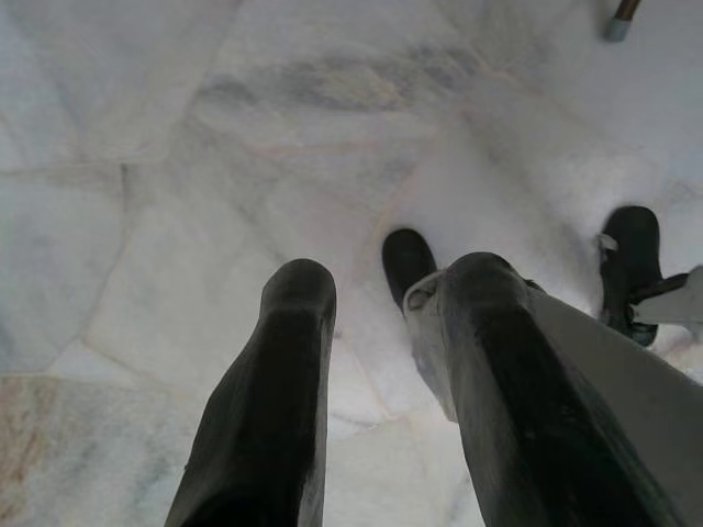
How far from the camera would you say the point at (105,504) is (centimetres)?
That's 67.0 centimetres.
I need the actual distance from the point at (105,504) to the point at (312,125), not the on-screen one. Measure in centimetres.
It comes to 63.6 centimetres.
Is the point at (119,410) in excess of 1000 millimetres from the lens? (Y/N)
N.
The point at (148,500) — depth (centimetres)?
Roughly 66.4 centimetres from the viewpoint.
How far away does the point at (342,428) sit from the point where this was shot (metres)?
Somewhere near 0.629 metres.
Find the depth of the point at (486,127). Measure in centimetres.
It's roughly 57.5 centimetres from the lens.
